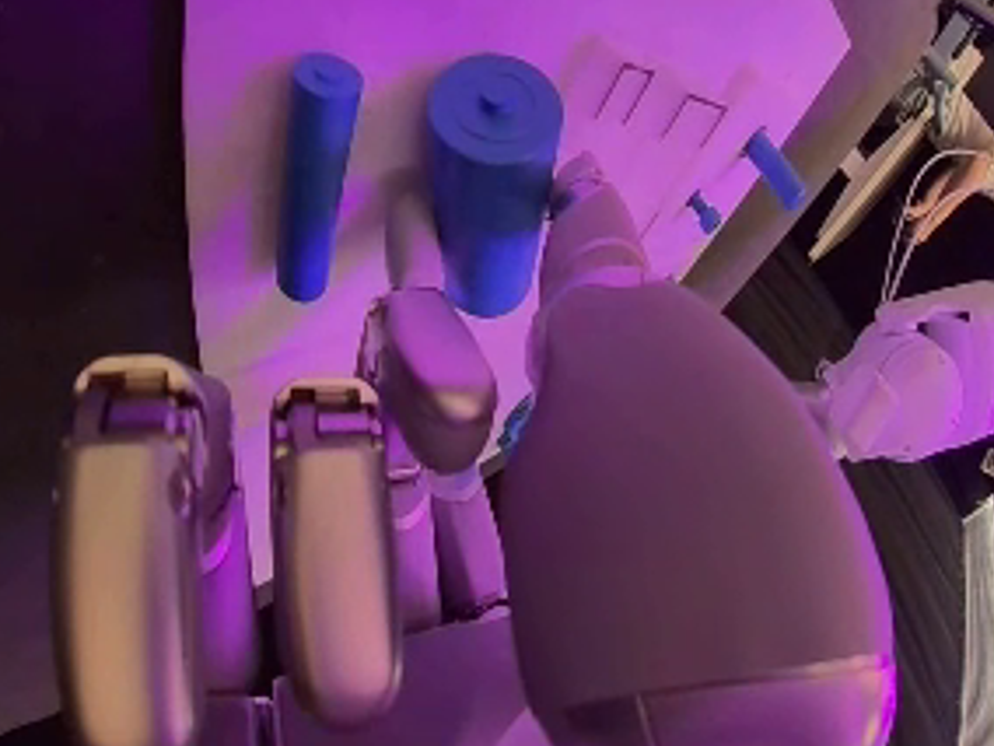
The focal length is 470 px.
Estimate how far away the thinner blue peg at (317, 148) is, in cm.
9.4
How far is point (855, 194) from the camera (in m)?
1.34
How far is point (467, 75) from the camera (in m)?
0.11
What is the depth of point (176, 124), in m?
0.08
